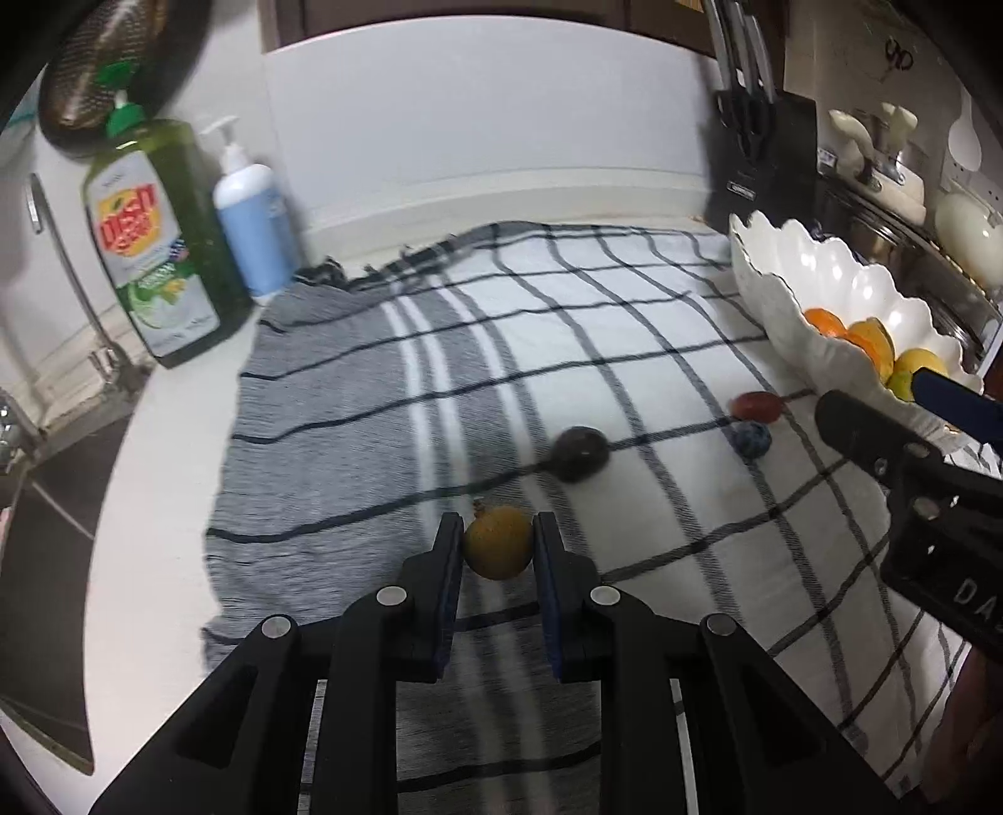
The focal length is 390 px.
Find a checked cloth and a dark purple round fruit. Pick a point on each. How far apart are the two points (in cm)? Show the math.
Checked cloth: at (627, 352), depth ~ 23.4 cm
Dark purple round fruit: at (580, 453), depth ~ 16.3 cm
Offset in the image plane ~ 7.6 cm
Depth offset = 23.4 - 16.3 = 7.1 cm
Distance = sqrt(offset in the image plane**2 + depth offset**2) = sqrt(7.6**2 + 7.1**2) = 10.4 cm
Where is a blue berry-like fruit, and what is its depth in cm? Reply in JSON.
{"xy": [753, 439], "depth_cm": 17.2}
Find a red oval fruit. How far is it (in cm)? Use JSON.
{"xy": [759, 406], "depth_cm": 18.4}
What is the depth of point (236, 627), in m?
0.123
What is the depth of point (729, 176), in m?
0.344
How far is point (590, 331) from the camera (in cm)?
24.9
